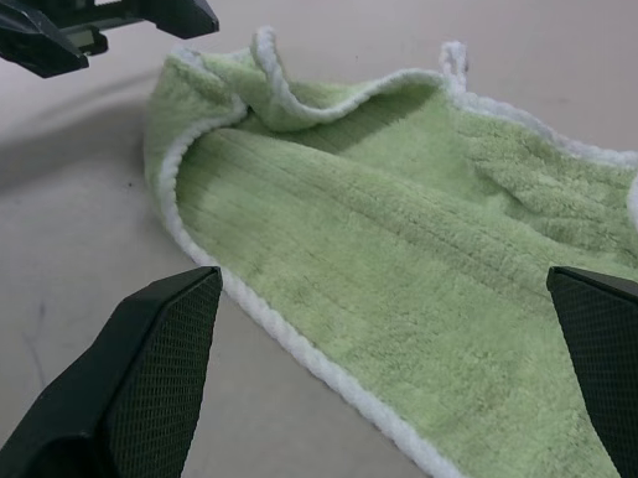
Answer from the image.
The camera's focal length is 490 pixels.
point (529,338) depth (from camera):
18 centimetres
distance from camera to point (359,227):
23 centimetres
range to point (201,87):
31 centimetres
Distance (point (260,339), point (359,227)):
7 centimetres
